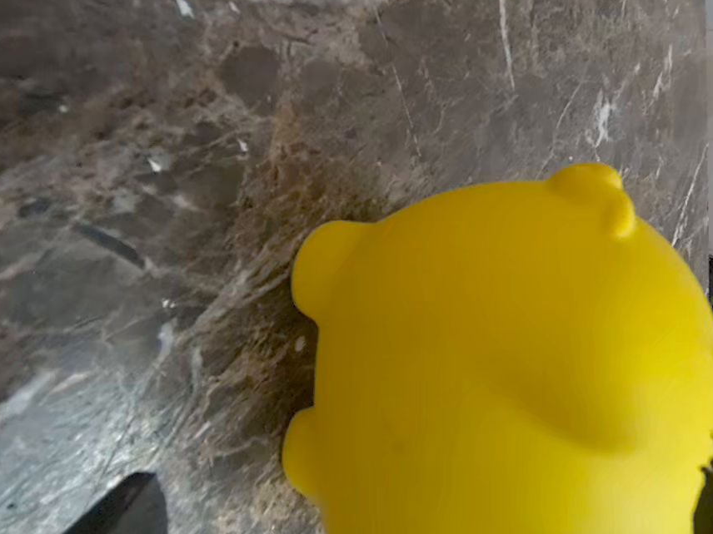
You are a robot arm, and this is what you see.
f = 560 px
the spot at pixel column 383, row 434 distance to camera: 123 millimetres.
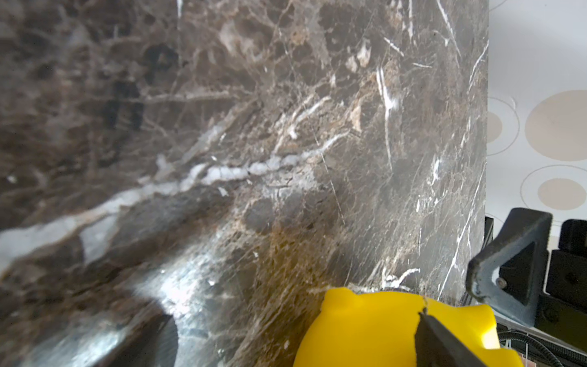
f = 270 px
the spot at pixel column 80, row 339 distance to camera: 81 millimetres.
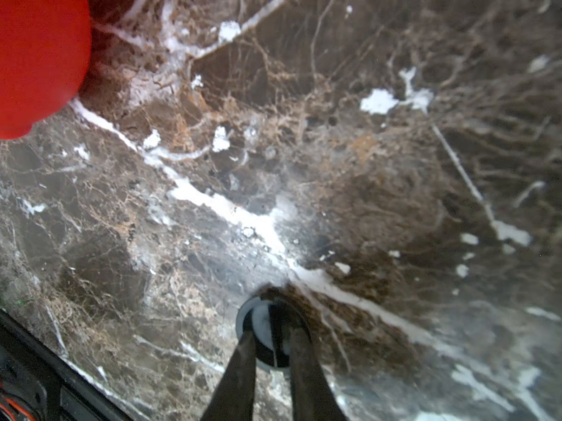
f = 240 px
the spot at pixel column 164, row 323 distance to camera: 134 millimetres.
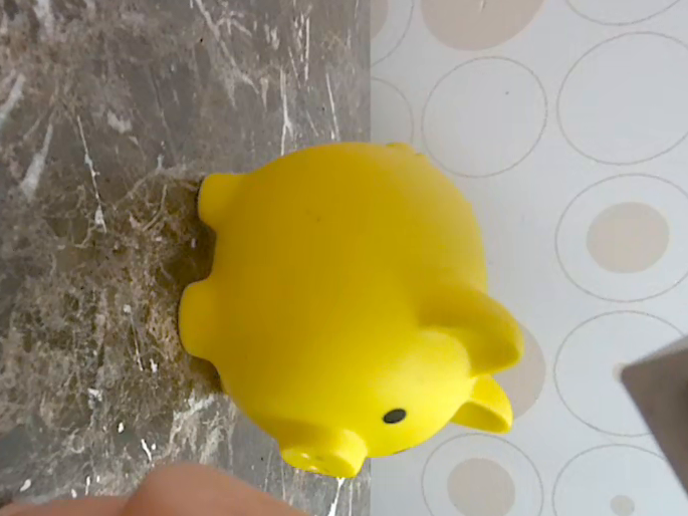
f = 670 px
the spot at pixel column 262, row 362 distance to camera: 240 millimetres.
